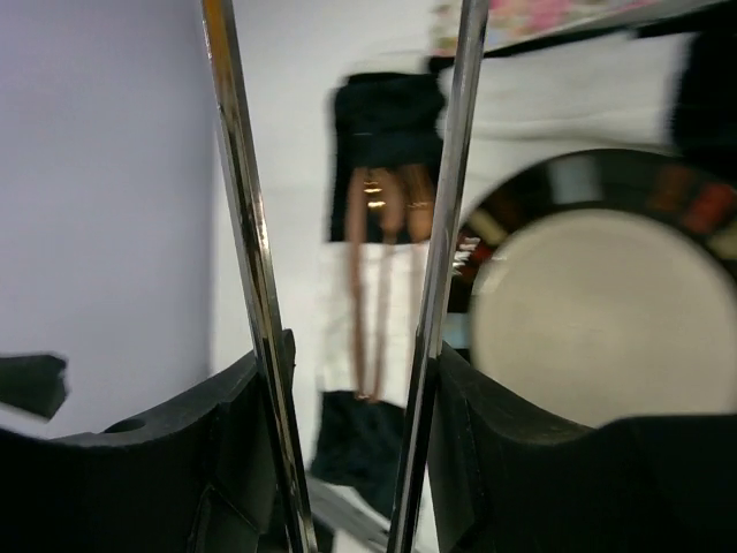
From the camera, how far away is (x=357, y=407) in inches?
16.87

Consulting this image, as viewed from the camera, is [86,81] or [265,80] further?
[86,81]

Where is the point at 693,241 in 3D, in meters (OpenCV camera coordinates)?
(0.159, -0.019, 0.222)

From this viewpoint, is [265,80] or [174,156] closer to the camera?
[265,80]

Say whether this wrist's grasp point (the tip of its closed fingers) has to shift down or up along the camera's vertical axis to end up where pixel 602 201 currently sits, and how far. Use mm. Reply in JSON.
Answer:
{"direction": "up", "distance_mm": 63}

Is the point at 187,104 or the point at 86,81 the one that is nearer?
the point at 86,81

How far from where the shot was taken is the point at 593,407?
267 mm

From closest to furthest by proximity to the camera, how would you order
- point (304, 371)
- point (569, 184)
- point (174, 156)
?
point (569, 184)
point (304, 371)
point (174, 156)

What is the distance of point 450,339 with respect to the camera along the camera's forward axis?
33.3 cm

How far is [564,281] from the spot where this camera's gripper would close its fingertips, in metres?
0.178

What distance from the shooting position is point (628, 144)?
23.9 cm

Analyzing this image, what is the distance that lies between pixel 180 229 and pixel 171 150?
4.71 inches

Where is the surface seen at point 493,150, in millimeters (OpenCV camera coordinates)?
(84, -89, 312)

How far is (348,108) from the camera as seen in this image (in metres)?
0.407

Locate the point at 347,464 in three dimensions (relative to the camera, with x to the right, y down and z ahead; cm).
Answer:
(-2.3, 17.7, 43.5)

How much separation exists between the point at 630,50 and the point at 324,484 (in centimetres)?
46.6

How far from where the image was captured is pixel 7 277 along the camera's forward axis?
570 millimetres

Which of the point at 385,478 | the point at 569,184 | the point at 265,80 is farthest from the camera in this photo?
the point at 265,80

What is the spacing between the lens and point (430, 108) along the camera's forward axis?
346 millimetres

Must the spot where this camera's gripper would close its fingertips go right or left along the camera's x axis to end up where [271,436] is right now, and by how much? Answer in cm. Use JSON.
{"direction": "left", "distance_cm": 1.9}

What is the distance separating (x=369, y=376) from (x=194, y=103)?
0.527m

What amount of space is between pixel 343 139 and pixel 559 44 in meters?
0.204

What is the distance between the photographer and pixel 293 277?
51.0 cm

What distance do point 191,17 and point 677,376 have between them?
0.760m

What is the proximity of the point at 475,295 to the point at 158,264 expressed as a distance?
54.2 cm

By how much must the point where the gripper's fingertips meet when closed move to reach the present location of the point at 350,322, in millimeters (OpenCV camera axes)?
(-14, 20, 279)

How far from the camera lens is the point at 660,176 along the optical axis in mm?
225
